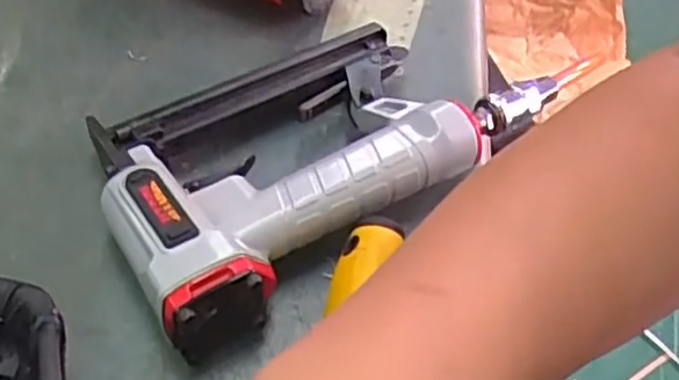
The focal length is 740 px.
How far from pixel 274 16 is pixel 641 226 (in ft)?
0.914

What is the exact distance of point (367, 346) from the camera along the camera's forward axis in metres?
0.210

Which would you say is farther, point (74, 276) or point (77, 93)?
point (77, 93)

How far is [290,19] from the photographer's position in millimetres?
452

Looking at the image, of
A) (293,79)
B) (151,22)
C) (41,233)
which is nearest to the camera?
(41,233)

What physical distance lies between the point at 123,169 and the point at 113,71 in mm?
118

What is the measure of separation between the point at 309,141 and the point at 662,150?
19.5cm

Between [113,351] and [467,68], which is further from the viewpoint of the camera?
[467,68]

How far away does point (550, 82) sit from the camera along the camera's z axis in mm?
412

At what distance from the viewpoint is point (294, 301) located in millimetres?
350

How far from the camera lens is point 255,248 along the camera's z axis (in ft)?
1.069

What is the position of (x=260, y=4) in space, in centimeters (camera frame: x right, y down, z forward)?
(-4.9, -11.6, 46.3)

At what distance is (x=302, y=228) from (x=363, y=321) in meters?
0.121

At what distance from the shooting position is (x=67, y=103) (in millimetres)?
421

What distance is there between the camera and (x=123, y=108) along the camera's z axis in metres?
0.426

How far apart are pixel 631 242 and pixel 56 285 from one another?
25.2cm

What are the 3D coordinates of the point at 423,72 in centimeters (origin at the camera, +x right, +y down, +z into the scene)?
(5.1, -7.2, 46.0)

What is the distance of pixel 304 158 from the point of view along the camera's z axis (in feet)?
1.319

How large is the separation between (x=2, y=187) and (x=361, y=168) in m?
0.188

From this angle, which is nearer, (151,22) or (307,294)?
(307,294)

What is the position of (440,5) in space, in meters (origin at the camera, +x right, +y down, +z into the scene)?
(0.063, -0.116, 0.472)

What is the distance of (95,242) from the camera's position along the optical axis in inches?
14.11

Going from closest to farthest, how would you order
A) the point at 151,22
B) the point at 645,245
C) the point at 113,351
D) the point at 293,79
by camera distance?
1. the point at 645,245
2. the point at 113,351
3. the point at 293,79
4. the point at 151,22
